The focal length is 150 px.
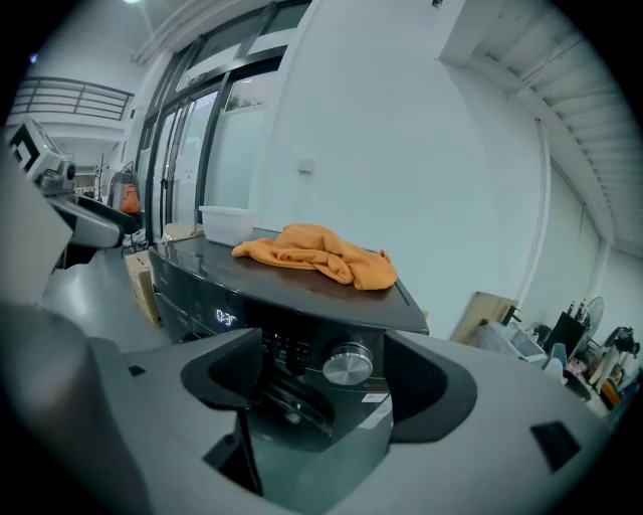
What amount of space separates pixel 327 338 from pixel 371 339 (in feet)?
0.184

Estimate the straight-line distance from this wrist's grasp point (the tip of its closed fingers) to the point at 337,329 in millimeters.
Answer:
83

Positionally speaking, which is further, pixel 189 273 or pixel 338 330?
pixel 189 273

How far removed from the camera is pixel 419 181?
2.396 ft

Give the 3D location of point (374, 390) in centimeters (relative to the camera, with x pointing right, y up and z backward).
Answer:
(8.8, -21.6, -18.9)

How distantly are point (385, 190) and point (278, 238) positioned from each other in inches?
28.63

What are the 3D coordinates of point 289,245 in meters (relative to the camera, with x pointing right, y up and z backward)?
(-0.063, 0.022, -0.317)

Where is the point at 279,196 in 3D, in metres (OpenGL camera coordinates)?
(-0.260, 0.388, -0.935)

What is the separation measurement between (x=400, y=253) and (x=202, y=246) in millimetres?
952

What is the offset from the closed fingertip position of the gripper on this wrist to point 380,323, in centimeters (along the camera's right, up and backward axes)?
(8.4, -3.2, -7.0)

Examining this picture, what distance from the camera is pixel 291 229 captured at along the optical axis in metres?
0.358

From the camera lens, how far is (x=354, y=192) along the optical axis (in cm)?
83.2

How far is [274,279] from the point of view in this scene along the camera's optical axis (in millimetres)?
247

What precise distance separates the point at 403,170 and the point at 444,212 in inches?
13.91

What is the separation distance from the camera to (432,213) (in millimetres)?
759

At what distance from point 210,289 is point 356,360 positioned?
227 mm

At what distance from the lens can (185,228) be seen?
113.8 centimetres

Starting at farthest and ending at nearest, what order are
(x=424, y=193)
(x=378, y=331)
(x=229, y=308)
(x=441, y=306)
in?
(x=441, y=306) → (x=424, y=193) → (x=229, y=308) → (x=378, y=331)

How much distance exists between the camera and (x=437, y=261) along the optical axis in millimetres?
818

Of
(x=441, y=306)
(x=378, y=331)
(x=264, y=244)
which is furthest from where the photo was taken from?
(x=441, y=306)

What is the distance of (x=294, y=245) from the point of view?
1.033 feet

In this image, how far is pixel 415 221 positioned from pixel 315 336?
35.06 inches

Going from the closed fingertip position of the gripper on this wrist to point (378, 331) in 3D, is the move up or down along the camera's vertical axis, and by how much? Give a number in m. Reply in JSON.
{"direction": "down", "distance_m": 0.040}

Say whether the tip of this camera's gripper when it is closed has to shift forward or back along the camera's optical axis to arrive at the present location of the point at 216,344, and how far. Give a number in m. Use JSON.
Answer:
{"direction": "back", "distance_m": 0.055}

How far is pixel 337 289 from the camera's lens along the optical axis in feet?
0.825

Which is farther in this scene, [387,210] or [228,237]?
[387,210]

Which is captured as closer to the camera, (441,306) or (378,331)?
(378,331)
